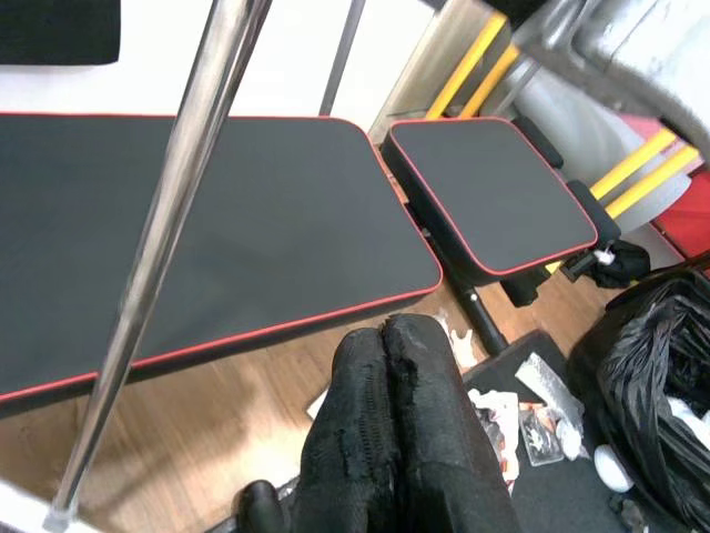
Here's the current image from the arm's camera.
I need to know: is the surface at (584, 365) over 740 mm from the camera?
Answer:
yes
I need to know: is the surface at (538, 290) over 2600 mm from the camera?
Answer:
no
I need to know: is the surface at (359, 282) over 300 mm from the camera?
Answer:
yes
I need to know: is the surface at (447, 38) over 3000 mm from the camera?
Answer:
no
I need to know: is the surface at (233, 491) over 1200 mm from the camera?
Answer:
no
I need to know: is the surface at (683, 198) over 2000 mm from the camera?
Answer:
no
